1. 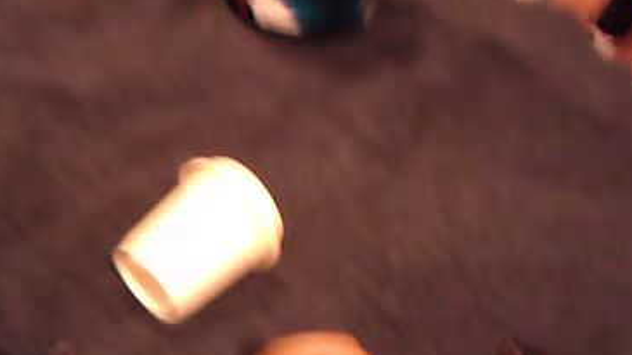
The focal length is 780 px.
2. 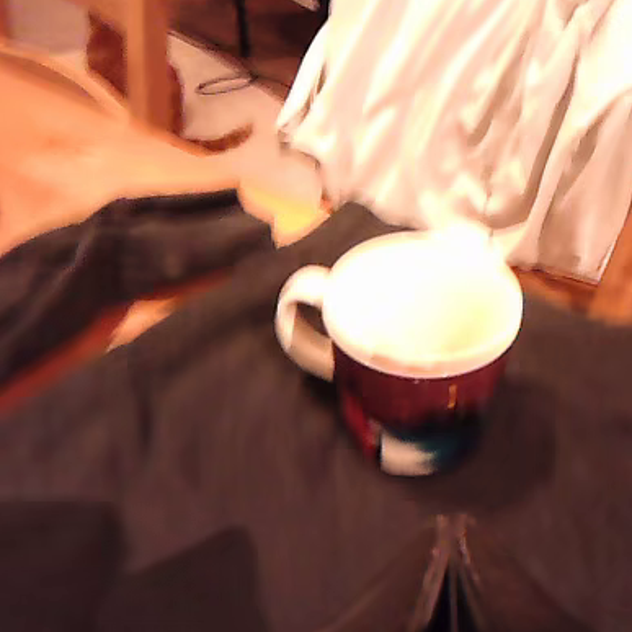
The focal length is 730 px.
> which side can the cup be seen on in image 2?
right
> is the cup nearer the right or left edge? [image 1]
left
